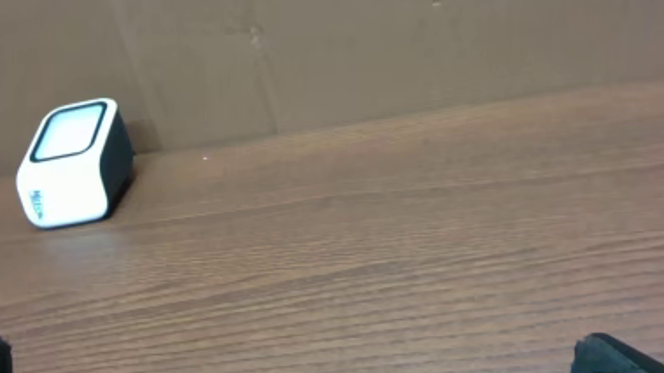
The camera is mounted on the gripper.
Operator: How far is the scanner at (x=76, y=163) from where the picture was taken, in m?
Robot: 0.534 meters.
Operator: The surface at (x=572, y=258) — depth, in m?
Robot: 0.376 meters.
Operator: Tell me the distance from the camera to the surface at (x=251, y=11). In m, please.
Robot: 0.586 meters.
